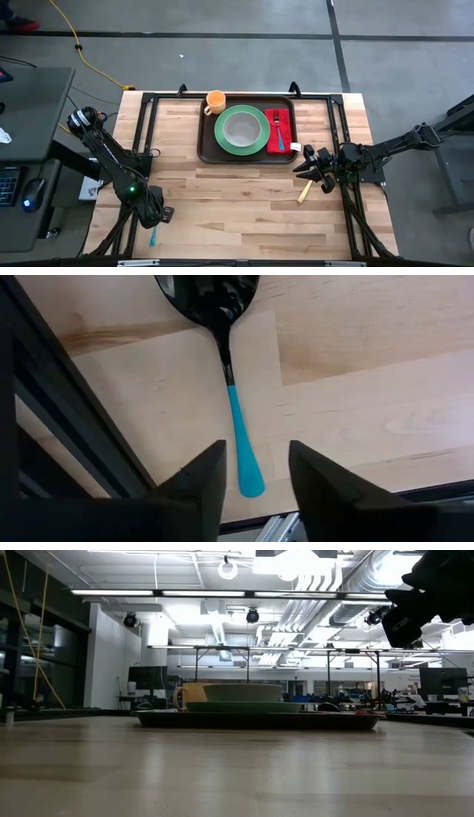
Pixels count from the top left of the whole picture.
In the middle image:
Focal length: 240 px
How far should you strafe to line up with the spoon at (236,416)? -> Left 1.2 cm
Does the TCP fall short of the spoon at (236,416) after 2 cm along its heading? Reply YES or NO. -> YES
